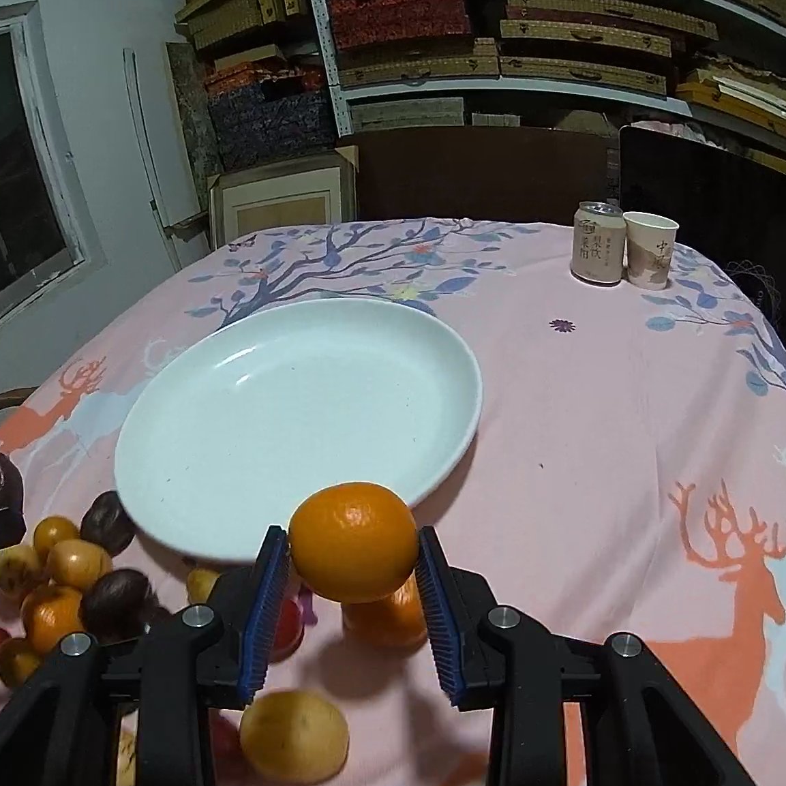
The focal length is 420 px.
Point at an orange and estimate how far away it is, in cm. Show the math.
Location: (352, 534)
Edges: (290, 550), (417, 535)
Span in pixels = sqrt((417 - 290)^2 + (550 - 535)^2) = 128 px
Physical span ≈ 3.5 cm
Depth = focal length * physical span / span in pixels = 420 * 3.5 / 128 = 11.5 cm
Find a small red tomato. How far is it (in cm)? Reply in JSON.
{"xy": [291, 627], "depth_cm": 17.4}
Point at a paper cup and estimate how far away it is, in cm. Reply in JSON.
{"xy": [651, 236], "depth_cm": 34.7}
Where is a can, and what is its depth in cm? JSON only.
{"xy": [598, 221], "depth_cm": 36.5}
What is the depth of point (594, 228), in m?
0.371
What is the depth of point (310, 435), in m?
0.283
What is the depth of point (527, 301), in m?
0.395
